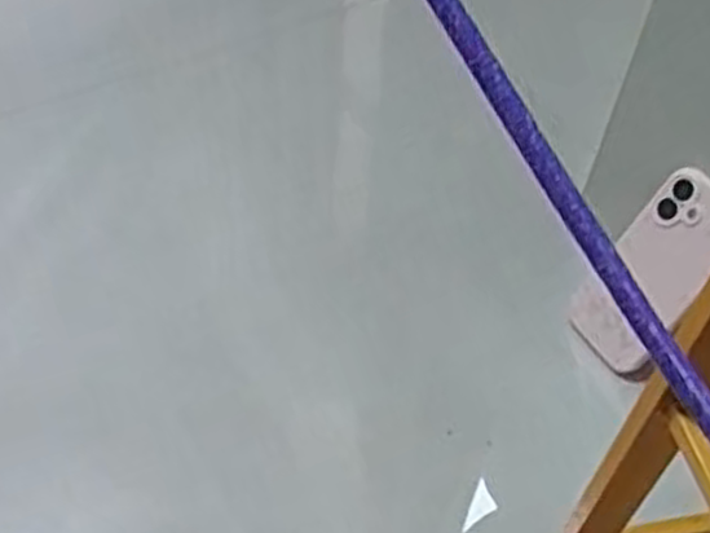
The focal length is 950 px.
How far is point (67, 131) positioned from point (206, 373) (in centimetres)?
31.6

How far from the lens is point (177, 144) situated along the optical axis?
33.98 inches

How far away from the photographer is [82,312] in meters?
0.742

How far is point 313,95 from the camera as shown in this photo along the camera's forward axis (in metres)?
0.964

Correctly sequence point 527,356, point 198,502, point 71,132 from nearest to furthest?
point 198,502 < point 527,356 < point 71,132

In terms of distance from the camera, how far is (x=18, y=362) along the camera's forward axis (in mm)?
710

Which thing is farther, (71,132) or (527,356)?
(71,132)

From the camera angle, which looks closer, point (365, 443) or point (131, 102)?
point (365, 443)

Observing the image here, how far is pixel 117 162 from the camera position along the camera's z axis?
85.4cm

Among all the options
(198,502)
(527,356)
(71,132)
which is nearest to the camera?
(198,502)

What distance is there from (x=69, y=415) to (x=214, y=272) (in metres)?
0.160

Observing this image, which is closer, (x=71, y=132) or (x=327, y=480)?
(x=327, y=480)

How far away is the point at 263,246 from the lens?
2.505 feet

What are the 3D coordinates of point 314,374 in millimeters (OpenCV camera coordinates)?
(-30, 79, 690)

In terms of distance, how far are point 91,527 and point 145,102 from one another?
432 millimetres

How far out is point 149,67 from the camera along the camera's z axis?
0.969 metres

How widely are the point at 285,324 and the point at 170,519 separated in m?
0.165

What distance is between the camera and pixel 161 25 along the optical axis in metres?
1.040

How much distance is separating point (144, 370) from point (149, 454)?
0.217 feet

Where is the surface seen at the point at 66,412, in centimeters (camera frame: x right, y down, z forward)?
(-21.2, 10.7, 68.2)

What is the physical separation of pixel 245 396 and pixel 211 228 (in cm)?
17.3

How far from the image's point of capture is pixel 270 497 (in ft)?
2.175

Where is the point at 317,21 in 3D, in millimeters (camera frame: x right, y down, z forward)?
(-43, -279, 1085)
